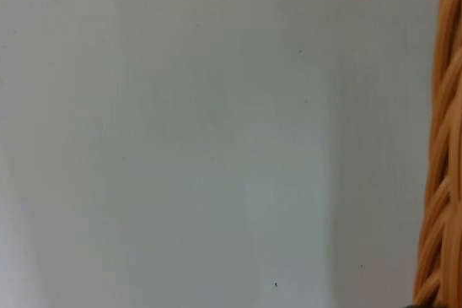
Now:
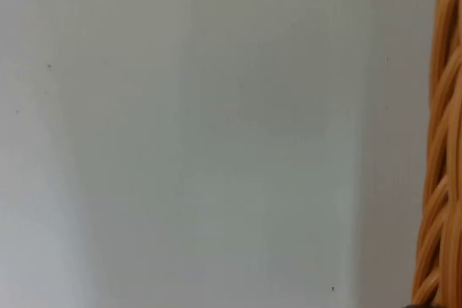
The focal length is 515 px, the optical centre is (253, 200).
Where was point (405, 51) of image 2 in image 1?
[320, 41]
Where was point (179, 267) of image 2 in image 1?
[114, 281]
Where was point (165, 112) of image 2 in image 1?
[78, 125]
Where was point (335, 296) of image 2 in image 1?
[279, 291]
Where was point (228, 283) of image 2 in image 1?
[168, 291]
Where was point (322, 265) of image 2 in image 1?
[263, 261]
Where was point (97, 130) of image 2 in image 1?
[7, 150]
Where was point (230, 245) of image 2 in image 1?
[165, 253]
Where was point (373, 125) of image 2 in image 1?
[297, 117]
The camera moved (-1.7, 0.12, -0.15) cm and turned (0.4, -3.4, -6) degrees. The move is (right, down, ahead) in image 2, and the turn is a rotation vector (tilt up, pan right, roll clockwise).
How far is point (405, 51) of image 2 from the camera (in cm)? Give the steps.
In image 1: (320, 41)
Lens distortion: small
Corrected for the turn = (320, 41) rotated by (-0.4, 3.4, 6) degrees = (367, 53)
Shift in x = 367 - 405 = -38 px
Pixels from centre = 367 - 253 = 114 px
Depth = (focal length * move right - pixels from centre * move ahead) / shift = (515 * (-1.7) - 114 * (-0.15)) / (-38) = (-875.5 - (-17.1)) / (-38) = -858.4 / (-38) = 22.6 cm
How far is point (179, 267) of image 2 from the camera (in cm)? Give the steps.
In image 1: (114, 281)
Lens distortion: small
Corrected for the turn = (114, 281) rotated by (-0.4, 3.4, 6) degrees = (138, 270)
Shift in x = 138 - 179 = -41 px
Pixels from centre = 138 - 253 = -115 px
Depth = (focal length * move right - pixels from centre * move ahead) / shift = (515 * (-1.7) - (-115) * (-0.15)) / (-41) = (-875.5 - 17.25) / (-41) = -892.75 / (-41) = 21.8 cm
